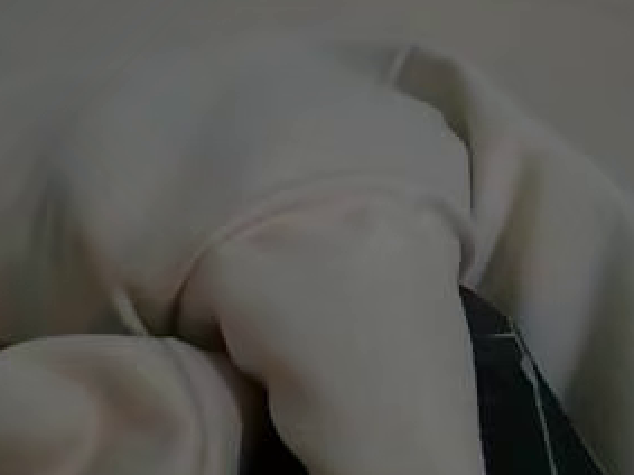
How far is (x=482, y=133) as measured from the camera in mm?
118

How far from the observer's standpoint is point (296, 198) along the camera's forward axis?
8.5 cm

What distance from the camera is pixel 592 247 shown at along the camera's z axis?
11.4 cm

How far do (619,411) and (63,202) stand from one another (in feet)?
0.212

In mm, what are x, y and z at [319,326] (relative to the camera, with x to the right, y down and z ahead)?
(0, 7, 71)

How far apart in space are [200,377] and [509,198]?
0.187ft

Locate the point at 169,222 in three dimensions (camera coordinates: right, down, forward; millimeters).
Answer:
(-13, -1, 85)

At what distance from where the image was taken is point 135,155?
0.313ft

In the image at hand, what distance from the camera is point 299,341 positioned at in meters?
0.071

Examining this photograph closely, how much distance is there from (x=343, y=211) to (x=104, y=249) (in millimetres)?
23

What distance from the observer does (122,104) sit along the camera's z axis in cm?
10.6

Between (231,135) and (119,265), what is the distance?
23mm

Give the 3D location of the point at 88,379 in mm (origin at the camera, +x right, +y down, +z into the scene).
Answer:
(-17, 11, 71)

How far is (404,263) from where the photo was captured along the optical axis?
3.09 inches

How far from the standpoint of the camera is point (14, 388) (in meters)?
0.068

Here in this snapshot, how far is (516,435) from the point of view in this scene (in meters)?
0.071
